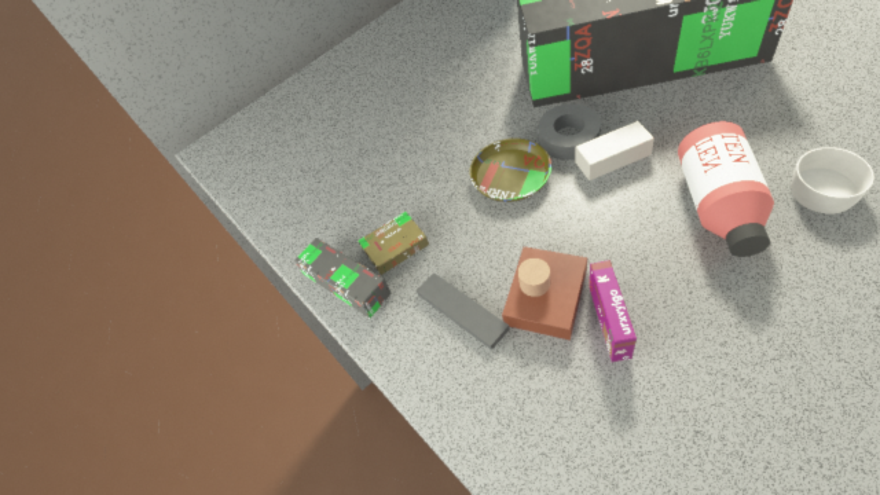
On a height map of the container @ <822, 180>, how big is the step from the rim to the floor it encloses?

Approx. 2.3 cm.

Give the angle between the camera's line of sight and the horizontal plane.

Approx. 54°.

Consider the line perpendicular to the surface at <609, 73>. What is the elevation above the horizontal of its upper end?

Approx. 0°.

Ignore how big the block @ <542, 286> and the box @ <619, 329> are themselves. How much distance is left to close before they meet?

Approx. 0.5 cm.

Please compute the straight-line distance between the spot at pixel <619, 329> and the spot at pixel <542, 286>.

Approx. 7.1 cm.

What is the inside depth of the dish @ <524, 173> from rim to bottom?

Approx. 1.0 cm.

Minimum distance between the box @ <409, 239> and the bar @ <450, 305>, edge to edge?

Approx. 3.5 cm.

